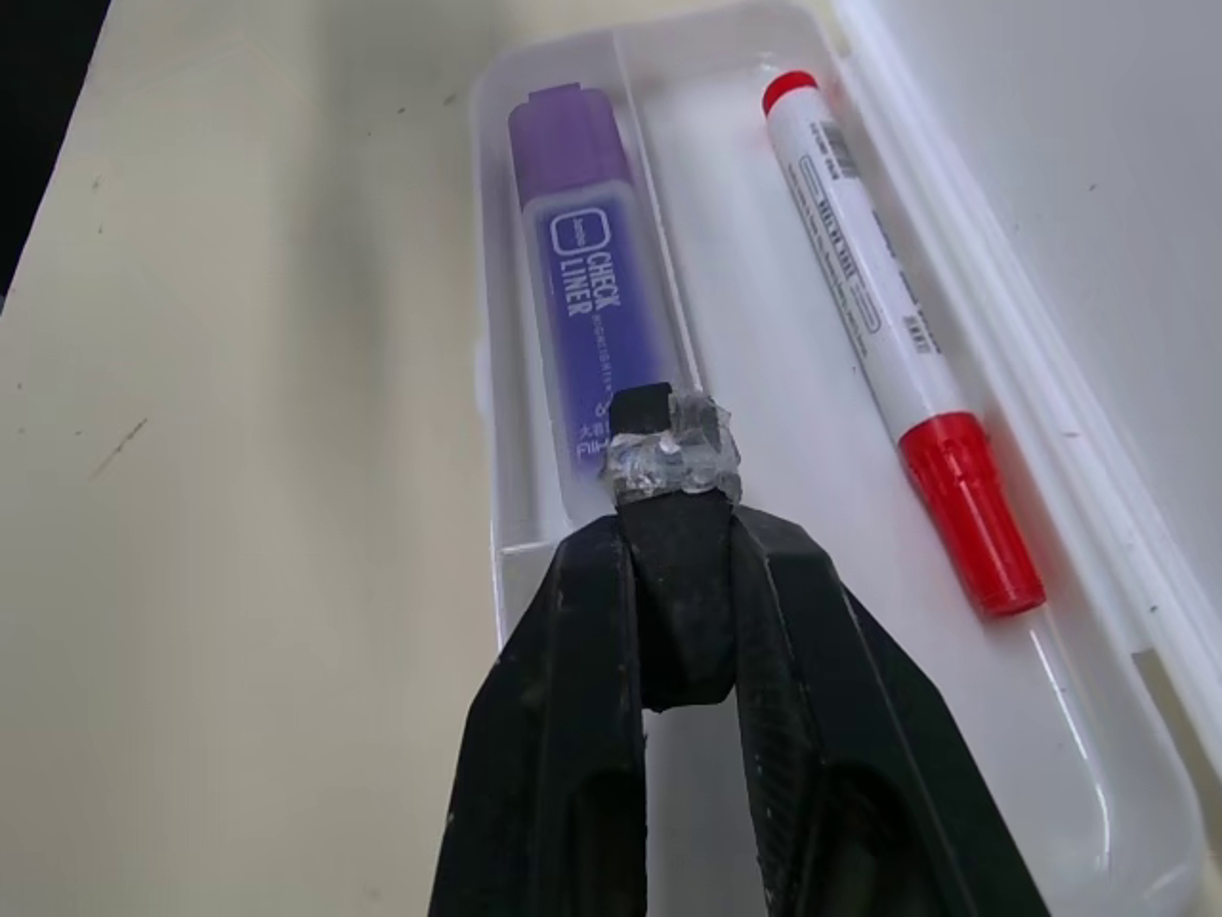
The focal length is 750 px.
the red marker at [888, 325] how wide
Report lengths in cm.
1.4
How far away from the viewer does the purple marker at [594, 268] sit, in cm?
14.7
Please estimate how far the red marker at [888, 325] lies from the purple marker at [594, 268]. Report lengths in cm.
5.8
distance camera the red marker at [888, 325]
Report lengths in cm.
14.6
